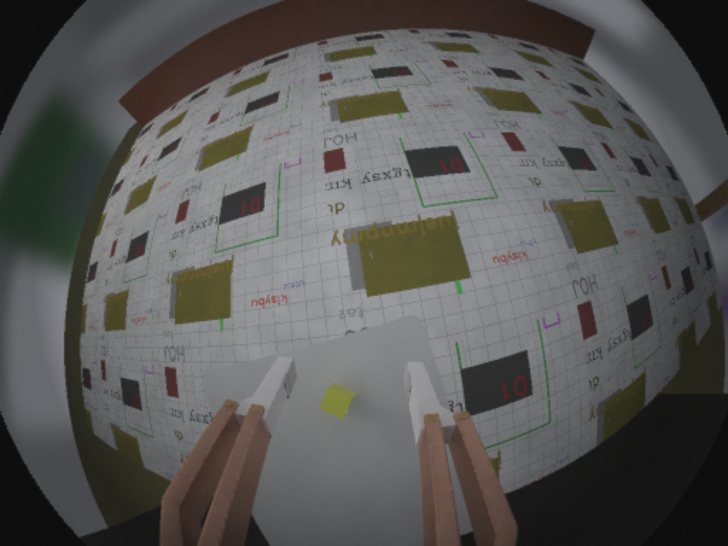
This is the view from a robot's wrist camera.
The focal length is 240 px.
more distant: the cube located at (337, 400) or the surface at (441, 208): The surface at (441, 208)
more distant: the surface at (488, 290) or the surface at (124, 219): The surface at (124, 219)
more distant: the surface at (370, 482) or the surface at (300, 117): The surface at (300, 117)
